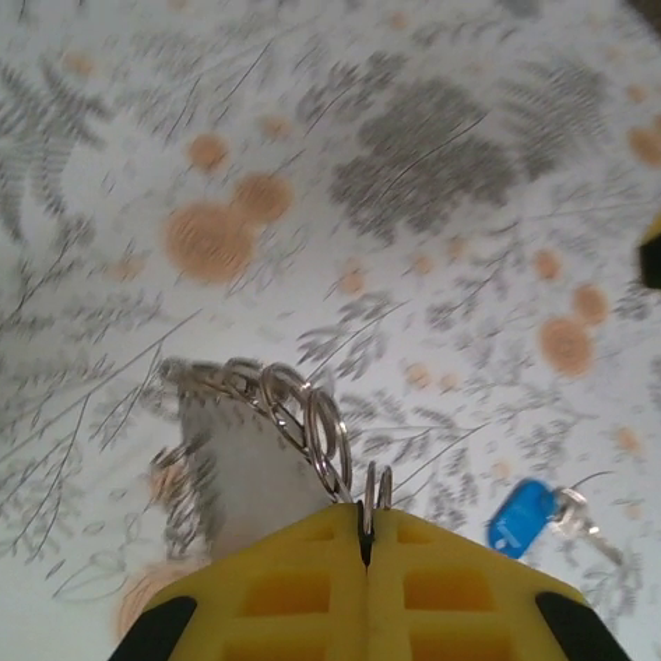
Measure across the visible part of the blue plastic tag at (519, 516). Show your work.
True size ≈ 2.5 cm
Edge pixels: (502, 503), (540, 532)
Size in the image = √((540 - 502)² + (532 - 503)²) = 48 px
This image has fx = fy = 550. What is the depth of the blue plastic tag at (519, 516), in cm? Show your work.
Distance = focal length × true size / size in the image = 550 × 2.5 / 48 = 28.6 cm
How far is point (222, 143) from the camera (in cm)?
30.4
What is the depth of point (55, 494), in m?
0.220
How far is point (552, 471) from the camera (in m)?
0.303
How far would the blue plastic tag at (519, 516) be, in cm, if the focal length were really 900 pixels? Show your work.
Distance = focal length × true size / size in the image = 900 × 2.5 / 48 = 46.9 cm
